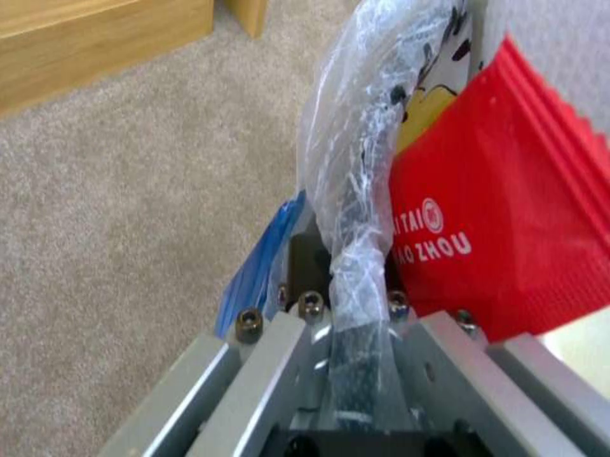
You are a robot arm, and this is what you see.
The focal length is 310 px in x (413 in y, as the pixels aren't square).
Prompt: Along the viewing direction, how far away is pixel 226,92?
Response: Looks like 607 mm.

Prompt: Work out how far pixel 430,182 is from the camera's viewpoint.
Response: I'd say 92 mm.

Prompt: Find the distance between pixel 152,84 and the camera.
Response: Roughly 552 mm from the viewpoint.

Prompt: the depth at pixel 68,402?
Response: 347 mm from the camera.

